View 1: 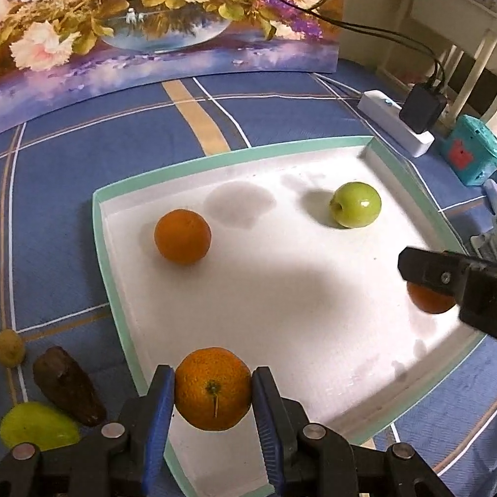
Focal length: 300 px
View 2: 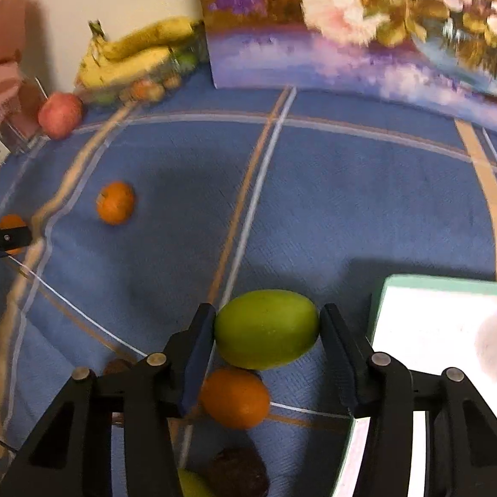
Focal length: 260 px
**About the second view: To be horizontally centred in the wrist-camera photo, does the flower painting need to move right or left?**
Left

